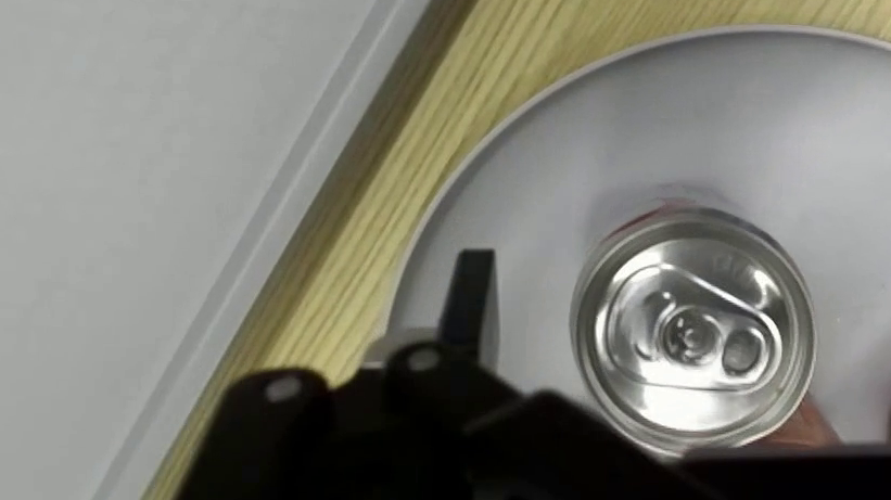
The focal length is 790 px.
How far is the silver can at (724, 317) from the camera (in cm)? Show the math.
Physical size ≈ 5.4 cm
Endpoints: (573, 342), (809, 304)
Size in pixels = √((809 - 573)² + (342 - 304)²) = 239 px
Distance from the camera = focal length · physical size / size in pixels = 790 · 5.4 / 239 = 17.8 cm
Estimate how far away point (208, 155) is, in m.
0.29
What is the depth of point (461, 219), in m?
0.28
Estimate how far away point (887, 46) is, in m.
0.26
